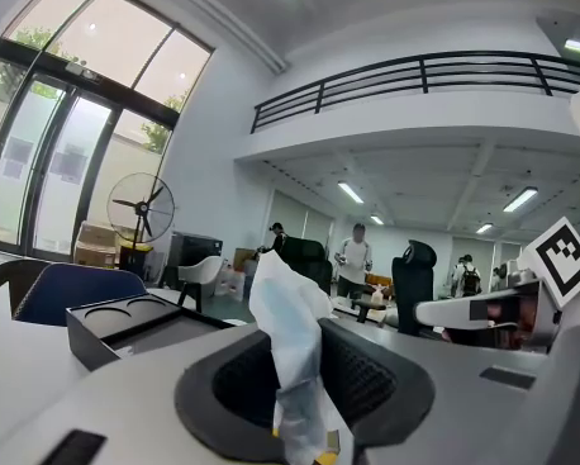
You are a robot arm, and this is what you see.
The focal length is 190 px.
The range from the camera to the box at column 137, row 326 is 0.26 meters.
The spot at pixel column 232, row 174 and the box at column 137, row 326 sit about 3.62 meters from each other.
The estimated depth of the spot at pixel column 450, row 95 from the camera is 1.27 meters.
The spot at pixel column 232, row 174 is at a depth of 3.54 meters.
